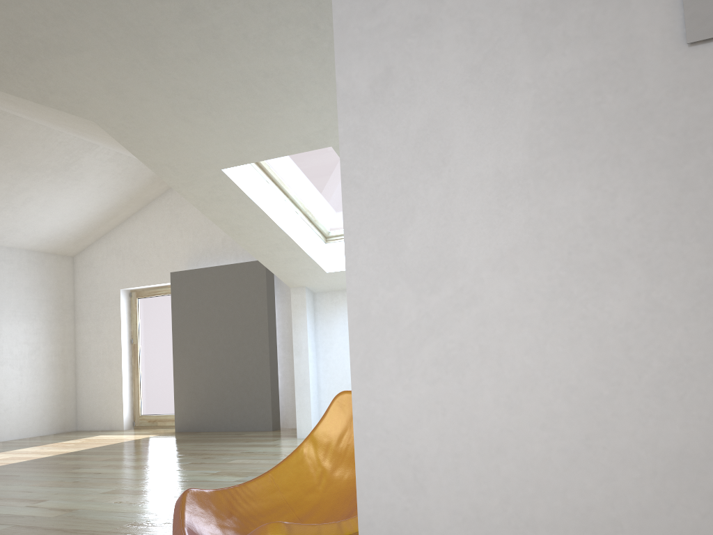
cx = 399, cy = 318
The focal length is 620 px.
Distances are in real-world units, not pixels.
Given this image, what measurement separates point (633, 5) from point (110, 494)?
4.55m

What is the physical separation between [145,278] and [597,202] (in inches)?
378

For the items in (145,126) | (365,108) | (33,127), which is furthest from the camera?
(33,127)

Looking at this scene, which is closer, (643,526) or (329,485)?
(643,526)

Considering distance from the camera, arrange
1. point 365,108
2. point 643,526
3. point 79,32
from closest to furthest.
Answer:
point 643,526, point 365,108, point 79,32

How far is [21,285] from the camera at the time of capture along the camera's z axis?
907cm

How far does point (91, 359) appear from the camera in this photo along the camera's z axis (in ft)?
31.8

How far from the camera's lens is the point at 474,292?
0.69 metres

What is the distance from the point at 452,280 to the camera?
2.30ft

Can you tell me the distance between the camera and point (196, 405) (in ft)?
27.8

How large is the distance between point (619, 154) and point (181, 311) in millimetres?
8641

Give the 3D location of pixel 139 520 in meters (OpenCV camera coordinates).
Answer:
(-1.46, 1.13, 3.47)

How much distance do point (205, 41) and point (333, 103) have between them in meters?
0.91

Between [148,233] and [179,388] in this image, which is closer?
[179,388]

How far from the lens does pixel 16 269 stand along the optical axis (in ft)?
29.6

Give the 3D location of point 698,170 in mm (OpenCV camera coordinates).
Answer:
(294, -146, 607)

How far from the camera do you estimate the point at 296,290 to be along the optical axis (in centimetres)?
710

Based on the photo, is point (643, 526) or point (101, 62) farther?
point (101, 62)

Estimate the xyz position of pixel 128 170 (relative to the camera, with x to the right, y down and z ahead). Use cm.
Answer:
(-368, -202, 839)

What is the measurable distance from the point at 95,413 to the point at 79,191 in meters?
3.45

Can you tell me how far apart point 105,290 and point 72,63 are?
6.06 metres

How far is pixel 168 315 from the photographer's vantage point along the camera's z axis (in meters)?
9.40

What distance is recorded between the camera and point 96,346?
9660mm
